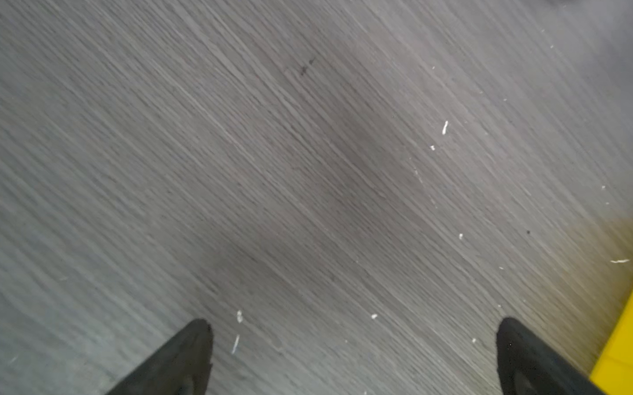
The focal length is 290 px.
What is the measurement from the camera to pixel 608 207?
8.89 inches

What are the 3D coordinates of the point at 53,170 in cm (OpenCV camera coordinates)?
(-10.7, -1.1, 13.1)

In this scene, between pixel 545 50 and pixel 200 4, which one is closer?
pixel 200 4

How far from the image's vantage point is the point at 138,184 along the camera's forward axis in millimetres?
138

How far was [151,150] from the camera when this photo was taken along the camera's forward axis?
0.462 ft

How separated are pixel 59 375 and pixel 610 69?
436mm

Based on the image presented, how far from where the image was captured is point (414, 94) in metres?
0.18

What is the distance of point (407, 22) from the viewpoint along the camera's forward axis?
19.0cm

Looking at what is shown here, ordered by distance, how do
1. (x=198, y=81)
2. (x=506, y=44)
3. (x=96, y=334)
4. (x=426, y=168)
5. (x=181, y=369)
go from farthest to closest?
(x=506, y=44)
(x=426, y=168)
(x=198, y=81)
(x=96, y=334)
(x=181, y=369)

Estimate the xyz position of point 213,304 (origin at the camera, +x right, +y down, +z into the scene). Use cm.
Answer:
(-4.5, 4.4, 14.1)

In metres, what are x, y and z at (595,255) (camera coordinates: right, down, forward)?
(0.218, 0.042, 0.214)

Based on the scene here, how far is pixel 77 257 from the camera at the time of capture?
0.13 metres

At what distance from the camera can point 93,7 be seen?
141mm

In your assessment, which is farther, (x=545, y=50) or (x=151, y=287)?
(x=545, y=50)

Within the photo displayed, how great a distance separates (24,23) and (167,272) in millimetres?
117

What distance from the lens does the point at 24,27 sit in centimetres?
13.3

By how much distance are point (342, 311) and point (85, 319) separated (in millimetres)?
109

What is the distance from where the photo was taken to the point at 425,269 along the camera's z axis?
173 millimetres

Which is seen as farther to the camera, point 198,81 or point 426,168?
point 426,168

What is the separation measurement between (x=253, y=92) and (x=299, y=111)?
26 mm

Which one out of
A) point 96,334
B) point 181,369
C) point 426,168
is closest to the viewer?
point 181,369

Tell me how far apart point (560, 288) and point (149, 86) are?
28.2 centimetres

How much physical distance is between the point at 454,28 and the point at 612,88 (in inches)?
7.30
